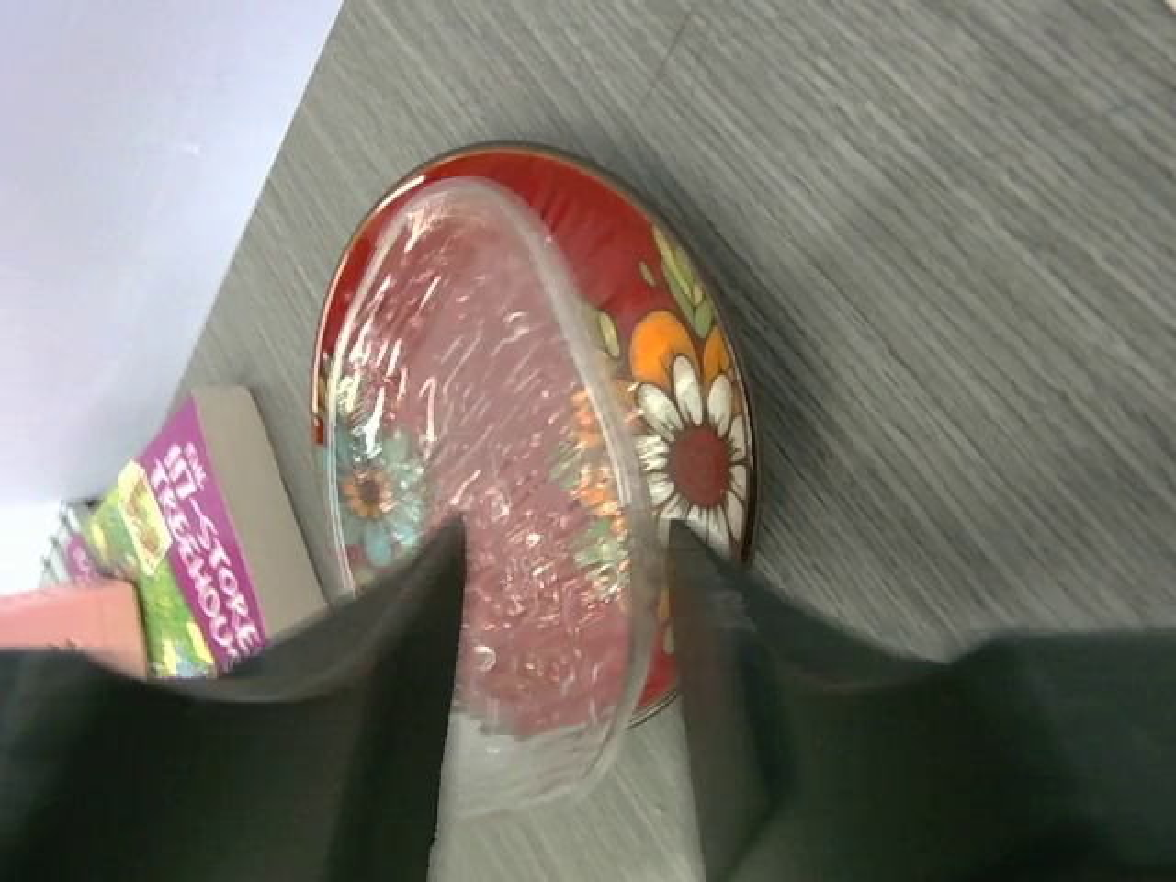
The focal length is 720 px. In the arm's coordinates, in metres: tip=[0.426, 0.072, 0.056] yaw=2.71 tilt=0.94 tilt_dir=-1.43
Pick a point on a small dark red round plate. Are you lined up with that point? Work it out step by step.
Small dark red round plate: at (684, 432)
Spot straight below the gripper: (642, 509)
Error right in the image ≈ 0.010 m
Error up in the image ≈ 0.019 m
Image right, in the arm's axes = (cos(yaw), sin(yaw)) = (cos(2.71), sin(2.71)) = (-0.908, 0.418)
Image up, in the arm's axes = (-sin(yaw), cos(yaw)) = (-0.418, -0.908)
Move = error right × image right + error up × image up = 0.010 × (-0.908, 0.418) + 0.019 × (-0.418, -0.908) = (-0.017, -0.013) m
New position = tip + move = (0.426, 0.072) + (-0.017, -0.013) = (0.409, 0.059) m
Distance to move = √((-0.017)² + (-0.013)²) = 0.021 m
Lined up (within 0.02 m)? 0.021 ≥ 0.02, so no
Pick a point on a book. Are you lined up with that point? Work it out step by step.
Book: at (193, 524)
Spot straight below the gripper: (642, 509)
Error right in the image ≈ -0.210 m
Error up in the image ≈ -0.034 m
Image right, in the arm's axes = (cos(yaw), sin(yaw)) = (cos(2.71), sin(2.71)) = (-0.908, 0.418)
Image up, in the arm's axes = (-sin(yaw), cos(yaw)) = (-0.418, -0.908)
Move = error right × image right + error up × image up = -0.210 × (-0.908, 0.418) + (-0.034) × (-0.418, -0.908) = (0.205, -0.057) m
New position = tip + move = (0.426, 0.072) + (0.205, -0.057) = (0.631, 0.015) m
Distance to move = √(0.205² + (-0.057)²) = 0.213 m
Lined up (within 0.02 m)? 0.213 ≥ 0.02, so no
